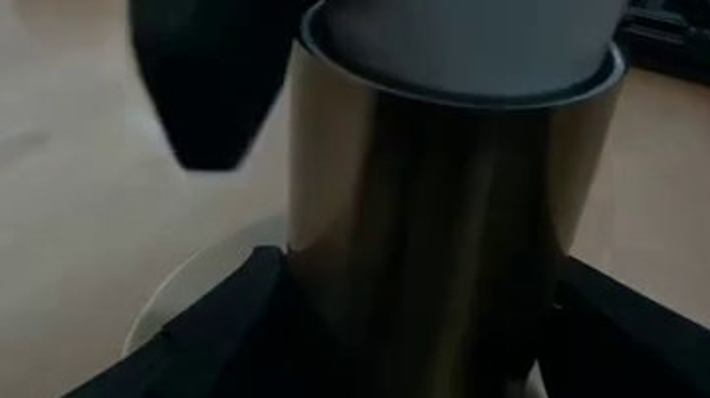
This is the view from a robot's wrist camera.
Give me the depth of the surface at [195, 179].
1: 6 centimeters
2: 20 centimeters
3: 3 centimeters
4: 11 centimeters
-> 2
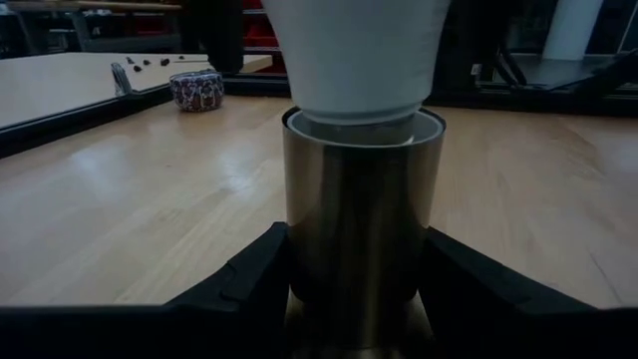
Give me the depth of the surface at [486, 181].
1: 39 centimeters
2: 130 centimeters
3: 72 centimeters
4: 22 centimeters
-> 4
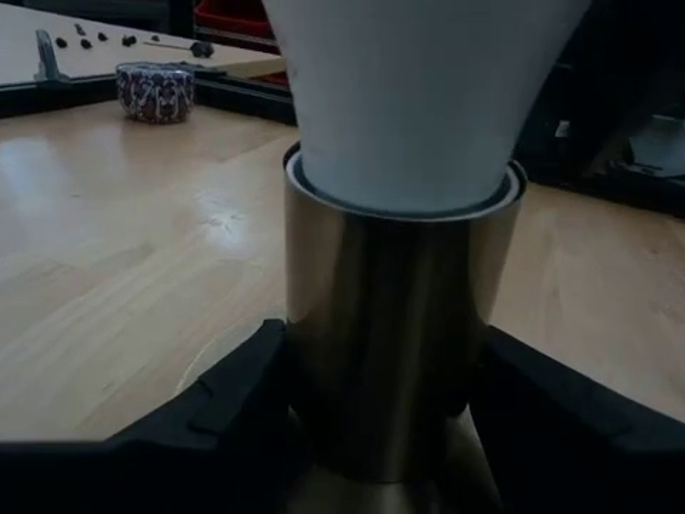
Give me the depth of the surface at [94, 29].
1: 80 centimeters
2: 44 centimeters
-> 1
